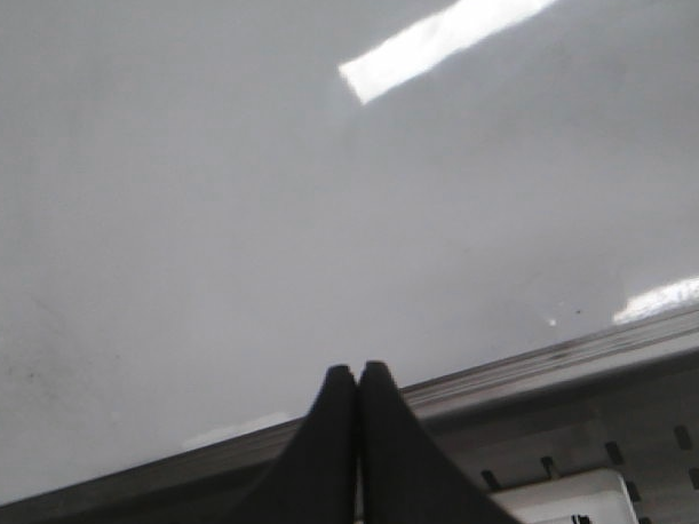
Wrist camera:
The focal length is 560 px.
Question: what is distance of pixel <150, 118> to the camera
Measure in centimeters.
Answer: It's roughly 36.4 cm from the lens.

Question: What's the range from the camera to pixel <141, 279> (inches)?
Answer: I'd estimate 14.1 in.

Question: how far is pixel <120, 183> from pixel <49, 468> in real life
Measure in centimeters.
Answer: Roughly 19.4 cm.

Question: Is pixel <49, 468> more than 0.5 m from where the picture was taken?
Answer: nope

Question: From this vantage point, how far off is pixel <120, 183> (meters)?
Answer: Looks like 0.370 m.

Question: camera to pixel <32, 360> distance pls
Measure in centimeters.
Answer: Close to 38.9 cm.

